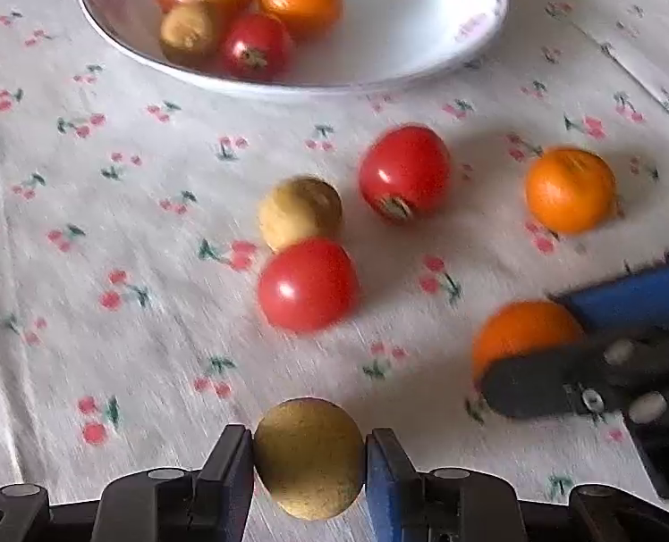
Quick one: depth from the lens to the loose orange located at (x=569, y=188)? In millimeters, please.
216
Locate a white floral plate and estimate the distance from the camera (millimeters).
(x=404, y=44), 276mm
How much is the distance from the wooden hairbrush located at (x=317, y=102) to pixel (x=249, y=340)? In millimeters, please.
wooden hairbrush not found
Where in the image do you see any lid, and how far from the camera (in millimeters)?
lid not found
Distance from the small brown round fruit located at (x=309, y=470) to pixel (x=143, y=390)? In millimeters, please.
65
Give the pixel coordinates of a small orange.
(x=520, y=334)
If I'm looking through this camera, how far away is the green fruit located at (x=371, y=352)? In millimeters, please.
no green fruit in view
